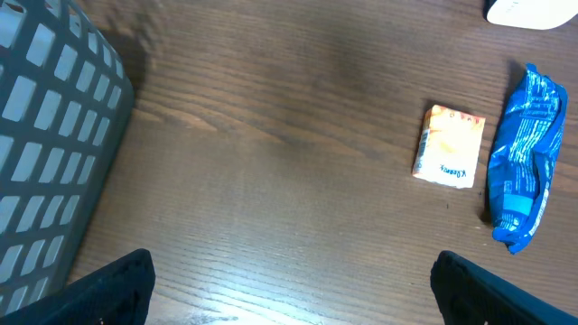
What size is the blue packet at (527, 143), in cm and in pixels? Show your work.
Physical span ~ 17.4 cm
Edge pixels: (503, 241), (544, 76)
Span in the image = sqrt((544 - 503)**2 + (241 - 76)**2) = 170 px
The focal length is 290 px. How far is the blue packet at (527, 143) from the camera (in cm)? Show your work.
Depth = focal length * physical span / span in the image = 290 * 17.4 / 170 = 29.7 cm
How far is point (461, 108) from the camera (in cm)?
32.9
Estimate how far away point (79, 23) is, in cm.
21.3
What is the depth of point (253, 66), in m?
0.336
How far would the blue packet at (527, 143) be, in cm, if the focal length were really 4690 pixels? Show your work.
Depth = focal length * physical span / span in the image = 4690 * 17.4 / 170 = 480.0 cm
